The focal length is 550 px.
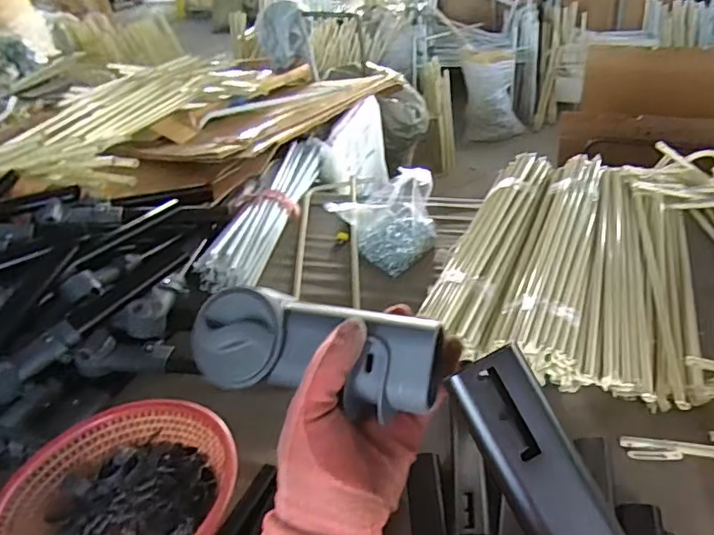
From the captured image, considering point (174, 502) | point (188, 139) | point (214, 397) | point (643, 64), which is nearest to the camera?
point (174, 502)

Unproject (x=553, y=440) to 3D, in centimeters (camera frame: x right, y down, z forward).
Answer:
(10.9, 9.6, 29.4)

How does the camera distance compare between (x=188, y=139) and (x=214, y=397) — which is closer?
(x=214, y=397)

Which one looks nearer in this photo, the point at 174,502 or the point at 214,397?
the point at 174,502

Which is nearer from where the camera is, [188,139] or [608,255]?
[608,255]

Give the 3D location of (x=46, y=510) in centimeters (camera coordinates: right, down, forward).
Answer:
(-42.9, 33.9, 79.9)

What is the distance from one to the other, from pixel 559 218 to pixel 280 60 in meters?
1.670

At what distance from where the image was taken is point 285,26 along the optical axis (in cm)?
227.3

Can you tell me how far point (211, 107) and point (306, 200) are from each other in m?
0.662

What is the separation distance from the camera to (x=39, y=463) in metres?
0.791

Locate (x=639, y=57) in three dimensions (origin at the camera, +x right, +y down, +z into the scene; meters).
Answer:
(1.222, -0.907, 2.262)

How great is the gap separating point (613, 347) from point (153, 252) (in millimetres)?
946

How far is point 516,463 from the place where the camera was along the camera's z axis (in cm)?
29.3

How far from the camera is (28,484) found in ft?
2.548

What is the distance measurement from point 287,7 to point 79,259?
1.566 metres

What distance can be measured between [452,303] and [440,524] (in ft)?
1.254

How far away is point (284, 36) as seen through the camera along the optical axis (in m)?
2.312

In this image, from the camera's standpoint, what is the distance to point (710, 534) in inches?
24.87

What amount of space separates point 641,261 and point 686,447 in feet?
1.378

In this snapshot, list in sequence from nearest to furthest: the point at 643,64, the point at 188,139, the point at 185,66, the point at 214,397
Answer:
the point at 214,397
the point at 188,139
the point at 185,66
the point at 643,64

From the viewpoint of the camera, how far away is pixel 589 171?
4.009 feet

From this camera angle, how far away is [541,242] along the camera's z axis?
1.062 meters

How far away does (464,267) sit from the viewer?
102.1 cm
